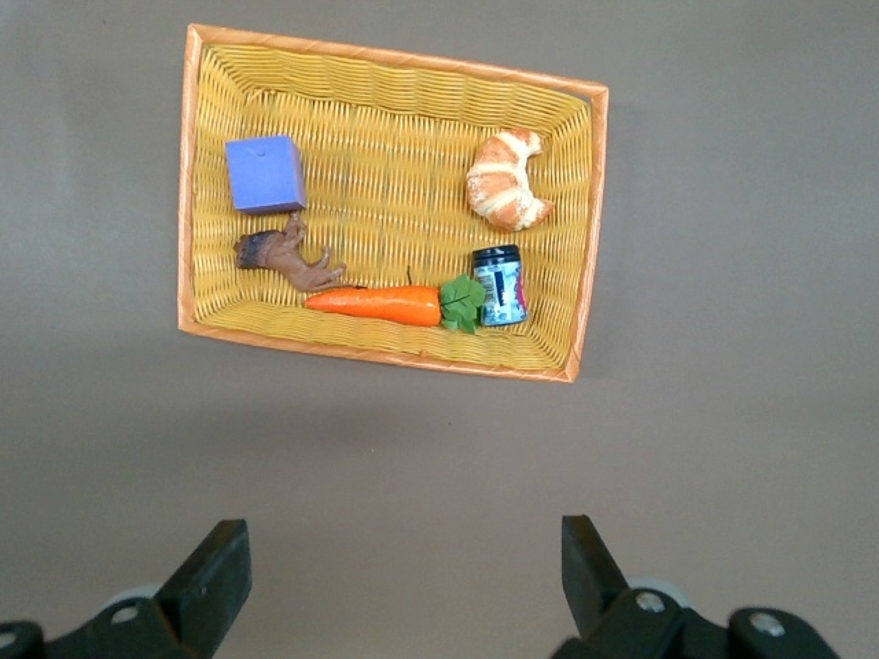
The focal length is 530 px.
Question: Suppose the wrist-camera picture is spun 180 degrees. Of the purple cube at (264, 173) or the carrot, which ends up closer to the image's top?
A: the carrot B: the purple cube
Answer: A

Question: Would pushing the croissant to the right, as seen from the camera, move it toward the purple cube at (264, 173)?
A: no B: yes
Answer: A

